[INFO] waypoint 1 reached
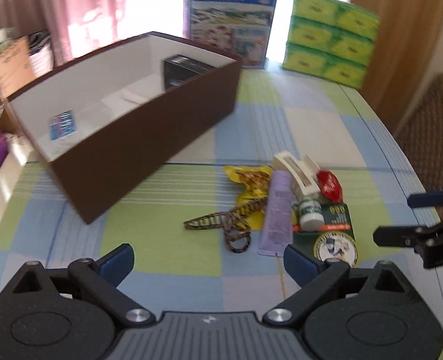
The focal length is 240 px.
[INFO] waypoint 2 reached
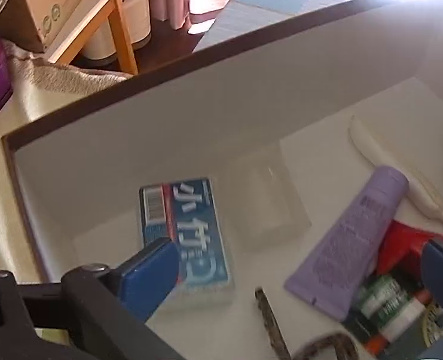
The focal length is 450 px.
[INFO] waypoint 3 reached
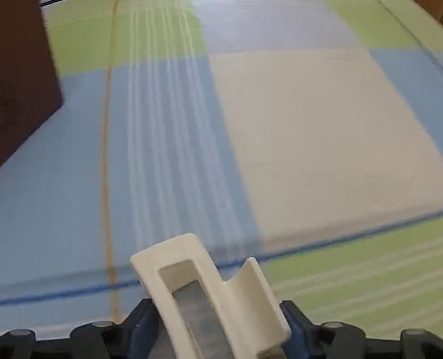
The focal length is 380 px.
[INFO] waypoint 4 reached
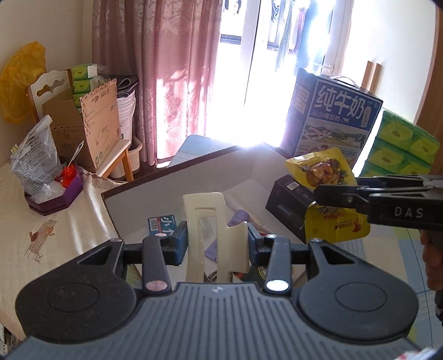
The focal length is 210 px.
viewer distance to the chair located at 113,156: 108.6cm.
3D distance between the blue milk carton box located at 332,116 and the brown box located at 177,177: 36.0cm.
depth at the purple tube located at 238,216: 38.0cm.
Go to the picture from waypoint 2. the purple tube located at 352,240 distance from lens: 28.4cm.
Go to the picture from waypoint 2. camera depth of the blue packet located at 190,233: 28.0cm.
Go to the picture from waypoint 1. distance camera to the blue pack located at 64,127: 34.8cm.
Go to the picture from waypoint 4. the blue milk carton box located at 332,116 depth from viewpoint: 40.4cm.
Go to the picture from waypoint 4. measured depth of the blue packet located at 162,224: 33.9cm.
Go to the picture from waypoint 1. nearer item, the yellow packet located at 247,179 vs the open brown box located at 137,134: The open brown box.
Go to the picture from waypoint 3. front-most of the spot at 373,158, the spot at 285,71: The spot at 373,158.
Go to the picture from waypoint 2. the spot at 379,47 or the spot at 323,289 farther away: The spot at 379,47.
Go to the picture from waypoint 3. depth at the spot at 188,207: 19.8cm.
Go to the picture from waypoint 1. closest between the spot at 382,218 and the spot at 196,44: The spot at 382,218.
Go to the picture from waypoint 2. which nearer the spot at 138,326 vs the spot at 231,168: The spot at 138,326.
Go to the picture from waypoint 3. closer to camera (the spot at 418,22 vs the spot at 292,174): The spot at 292,174.
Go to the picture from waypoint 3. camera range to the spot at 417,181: 21.9cm.
